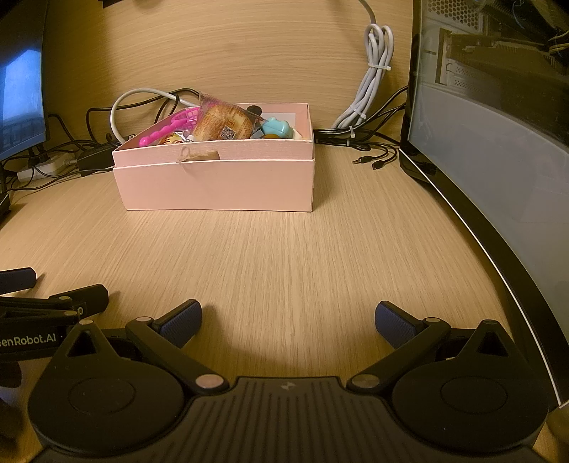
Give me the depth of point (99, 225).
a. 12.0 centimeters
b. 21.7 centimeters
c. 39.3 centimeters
b
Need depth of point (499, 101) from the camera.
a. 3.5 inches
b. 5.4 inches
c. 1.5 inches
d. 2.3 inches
b
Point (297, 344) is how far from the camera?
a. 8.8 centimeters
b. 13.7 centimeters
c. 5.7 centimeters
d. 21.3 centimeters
b
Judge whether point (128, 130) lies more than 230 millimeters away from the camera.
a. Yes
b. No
a
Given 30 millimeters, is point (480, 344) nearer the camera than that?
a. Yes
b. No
b
